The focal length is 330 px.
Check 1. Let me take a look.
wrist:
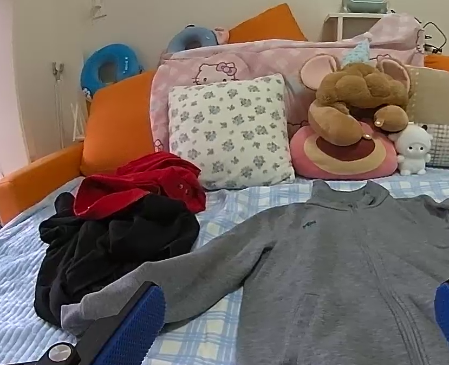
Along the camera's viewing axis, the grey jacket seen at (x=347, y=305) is 411 millimeters out.
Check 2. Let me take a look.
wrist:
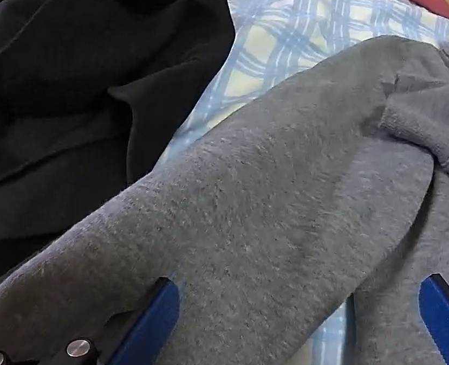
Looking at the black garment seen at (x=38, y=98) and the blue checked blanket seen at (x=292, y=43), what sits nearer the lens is the black garment.
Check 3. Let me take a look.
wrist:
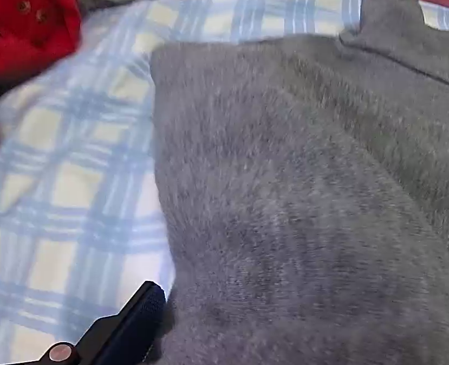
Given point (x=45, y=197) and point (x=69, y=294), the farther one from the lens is point (x=45, y=197).
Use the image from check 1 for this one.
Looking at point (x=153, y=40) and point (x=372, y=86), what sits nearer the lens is point (x=372, y=86).
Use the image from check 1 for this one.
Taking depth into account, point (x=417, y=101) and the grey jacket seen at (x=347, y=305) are 869 millimeters apart.
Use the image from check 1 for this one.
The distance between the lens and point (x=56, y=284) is 536 millimeters.
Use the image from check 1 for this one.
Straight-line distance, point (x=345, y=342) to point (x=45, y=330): 484 millimeters.
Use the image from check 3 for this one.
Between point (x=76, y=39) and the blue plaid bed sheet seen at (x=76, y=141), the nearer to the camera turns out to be the blue plaid bed sheet seen at (x=76, y=141).
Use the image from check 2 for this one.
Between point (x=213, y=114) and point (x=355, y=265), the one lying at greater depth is point (x=213, y=114).
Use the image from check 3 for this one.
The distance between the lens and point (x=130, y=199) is 183 millimeters.
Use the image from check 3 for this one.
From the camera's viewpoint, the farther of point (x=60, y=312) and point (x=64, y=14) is point (x=64, y=14).
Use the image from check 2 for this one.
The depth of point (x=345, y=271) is 151 millimeters.
